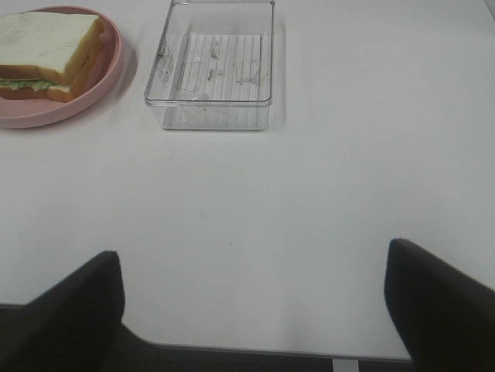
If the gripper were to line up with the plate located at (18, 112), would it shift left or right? The plate located at (18, 112)? left.
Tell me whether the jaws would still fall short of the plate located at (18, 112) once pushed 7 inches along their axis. yep
